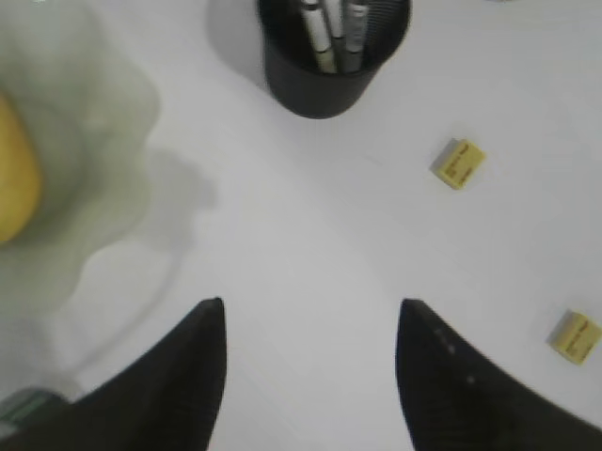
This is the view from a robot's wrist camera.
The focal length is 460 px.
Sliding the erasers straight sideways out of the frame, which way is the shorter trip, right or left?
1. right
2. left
1
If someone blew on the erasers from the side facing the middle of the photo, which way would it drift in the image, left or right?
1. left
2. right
2
